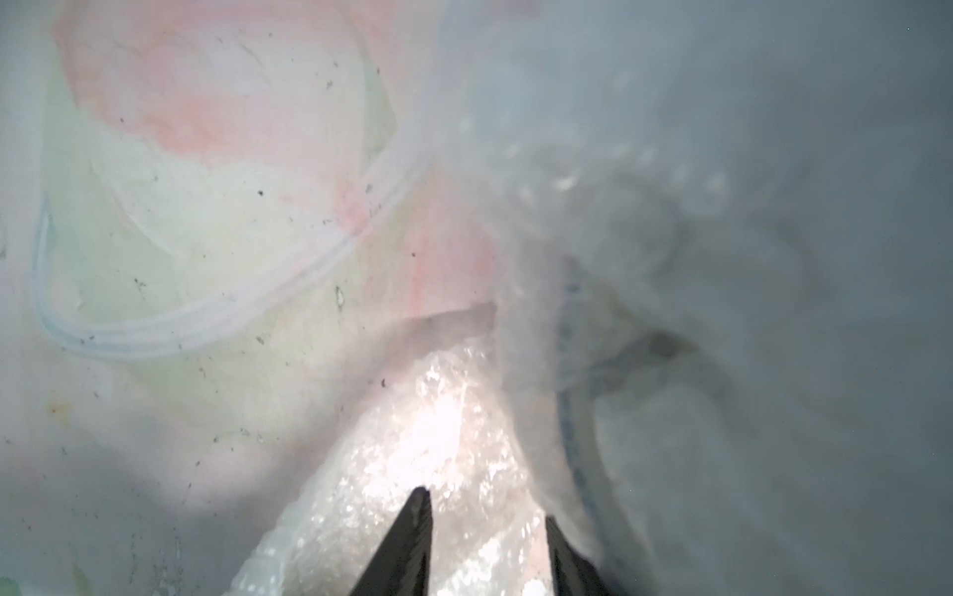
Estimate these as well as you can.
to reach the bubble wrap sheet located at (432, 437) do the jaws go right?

no

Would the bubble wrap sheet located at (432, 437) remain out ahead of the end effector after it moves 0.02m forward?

yes

